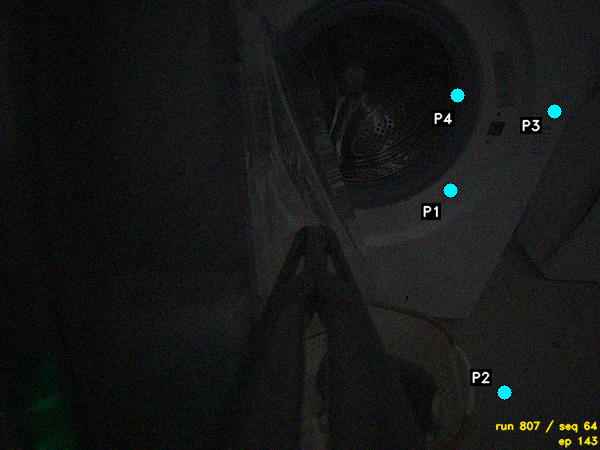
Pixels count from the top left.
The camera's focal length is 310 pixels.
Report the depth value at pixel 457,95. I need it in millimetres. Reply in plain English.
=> Maybe 444 mm.
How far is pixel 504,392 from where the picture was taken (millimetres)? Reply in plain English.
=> The camera is 591 mm from pixel 504,392.
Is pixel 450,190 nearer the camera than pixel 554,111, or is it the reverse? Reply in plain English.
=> Pixel 554,111 is in front.
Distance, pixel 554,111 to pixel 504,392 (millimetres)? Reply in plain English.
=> I'd say 545 mm.
